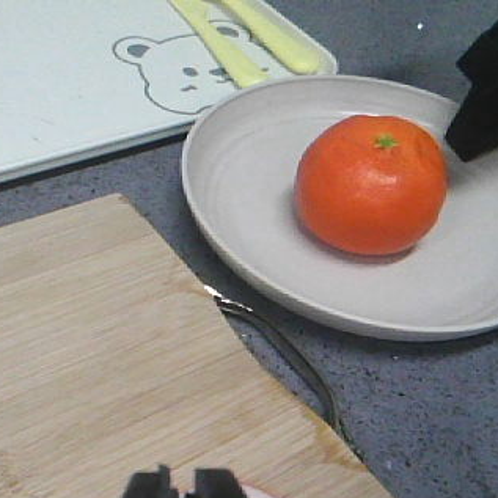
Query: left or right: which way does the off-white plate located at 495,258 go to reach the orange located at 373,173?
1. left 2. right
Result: 1
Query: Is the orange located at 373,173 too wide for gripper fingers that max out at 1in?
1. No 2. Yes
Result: 2
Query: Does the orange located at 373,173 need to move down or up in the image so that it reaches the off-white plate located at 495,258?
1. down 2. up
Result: 1
